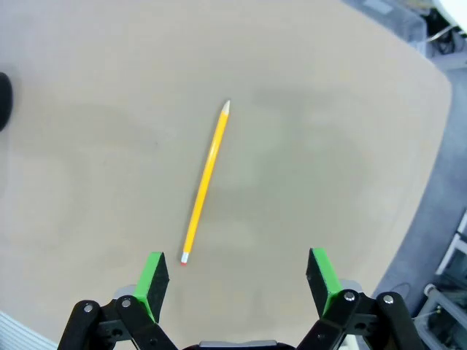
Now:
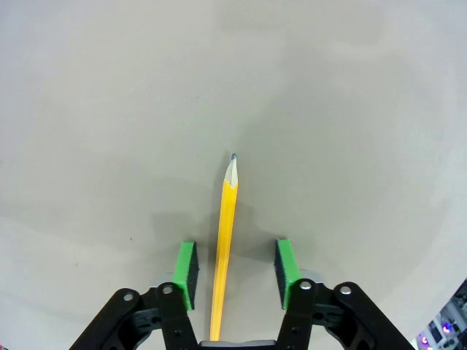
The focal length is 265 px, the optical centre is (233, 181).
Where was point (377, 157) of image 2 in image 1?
[304, 117]
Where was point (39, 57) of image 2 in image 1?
[142, 30]
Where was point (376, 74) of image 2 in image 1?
[305, 73]
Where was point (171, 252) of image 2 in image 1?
[180, 155]
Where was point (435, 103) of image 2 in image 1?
[341, 93]
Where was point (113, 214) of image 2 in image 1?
[153, 123]
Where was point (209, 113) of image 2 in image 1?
[222, 77]
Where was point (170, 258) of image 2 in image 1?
[177, 160]
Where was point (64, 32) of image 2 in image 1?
[161, 23]
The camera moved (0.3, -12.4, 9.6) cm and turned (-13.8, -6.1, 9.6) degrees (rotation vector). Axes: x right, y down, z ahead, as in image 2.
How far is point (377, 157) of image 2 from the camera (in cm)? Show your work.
In image 1: (304, 117)
Lens distortion: too large to triangulate
Estimated depth: about 12.9 cm
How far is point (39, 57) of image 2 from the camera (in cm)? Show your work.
In image 1: (142, 30)
Lens distortion: too large to triangulate
Estimated depth: about 10.1 cm
